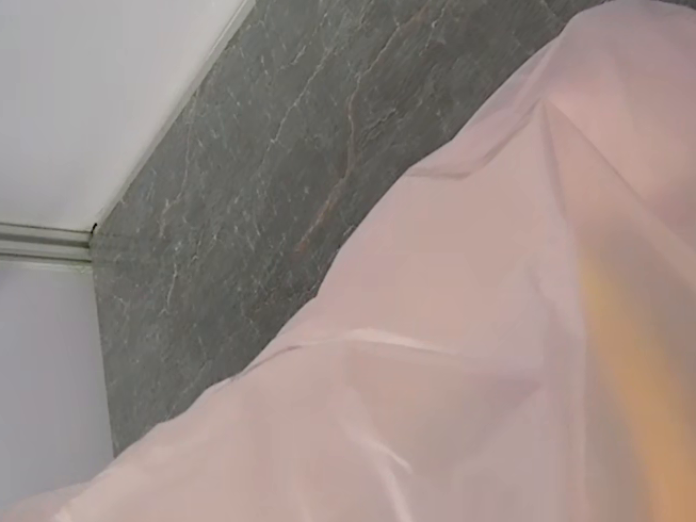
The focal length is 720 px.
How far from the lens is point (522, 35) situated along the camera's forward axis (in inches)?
14.11

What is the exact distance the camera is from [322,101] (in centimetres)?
48.2

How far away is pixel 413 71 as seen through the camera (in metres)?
0.416

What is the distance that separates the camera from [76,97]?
0.684m

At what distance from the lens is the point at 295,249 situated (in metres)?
0.495

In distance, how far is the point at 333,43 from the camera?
478 millimetres

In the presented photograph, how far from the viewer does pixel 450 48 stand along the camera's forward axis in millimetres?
395

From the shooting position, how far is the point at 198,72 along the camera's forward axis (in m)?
0.625

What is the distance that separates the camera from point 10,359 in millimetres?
788
